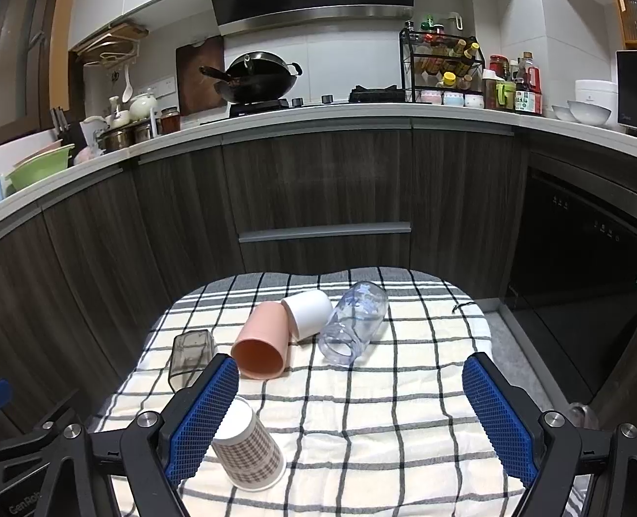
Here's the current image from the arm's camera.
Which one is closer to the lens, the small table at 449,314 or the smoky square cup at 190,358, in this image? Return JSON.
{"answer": "smoky square cup"}

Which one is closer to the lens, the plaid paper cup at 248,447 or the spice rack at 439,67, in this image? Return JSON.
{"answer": "plaid paper cup"}

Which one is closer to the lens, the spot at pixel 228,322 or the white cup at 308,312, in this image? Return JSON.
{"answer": "white cup at 308,312"}

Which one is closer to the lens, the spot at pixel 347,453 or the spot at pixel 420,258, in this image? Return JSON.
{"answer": "spot at pixel 347,453"}

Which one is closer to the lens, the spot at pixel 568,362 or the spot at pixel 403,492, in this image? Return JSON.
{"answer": "spot at pixel 403,492"}

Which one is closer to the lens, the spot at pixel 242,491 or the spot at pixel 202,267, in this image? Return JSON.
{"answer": "spot at pixel 242,491"}

